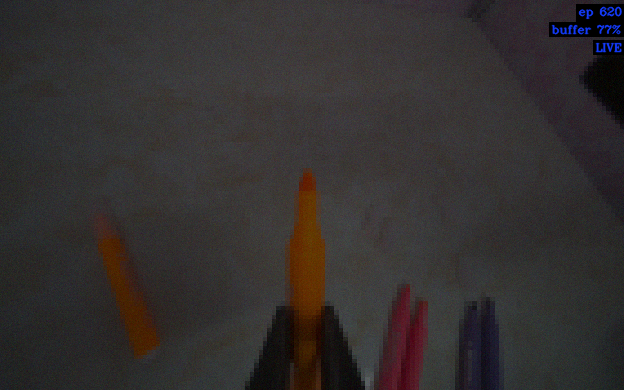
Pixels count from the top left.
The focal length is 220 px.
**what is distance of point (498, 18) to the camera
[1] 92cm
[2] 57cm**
2

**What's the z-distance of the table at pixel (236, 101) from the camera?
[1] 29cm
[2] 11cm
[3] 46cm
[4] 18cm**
1

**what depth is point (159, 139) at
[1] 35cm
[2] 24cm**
2

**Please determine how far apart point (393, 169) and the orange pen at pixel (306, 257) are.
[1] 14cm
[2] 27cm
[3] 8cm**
2

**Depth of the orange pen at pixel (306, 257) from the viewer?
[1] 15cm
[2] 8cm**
2

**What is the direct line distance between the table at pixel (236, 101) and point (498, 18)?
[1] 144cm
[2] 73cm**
2

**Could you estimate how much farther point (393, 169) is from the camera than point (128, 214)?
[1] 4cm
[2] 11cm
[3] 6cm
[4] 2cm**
2

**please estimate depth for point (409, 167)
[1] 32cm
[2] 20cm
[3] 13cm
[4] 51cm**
1

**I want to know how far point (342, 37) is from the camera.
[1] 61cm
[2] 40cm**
2

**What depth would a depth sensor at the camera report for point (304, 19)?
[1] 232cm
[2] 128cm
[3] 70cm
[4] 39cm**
4

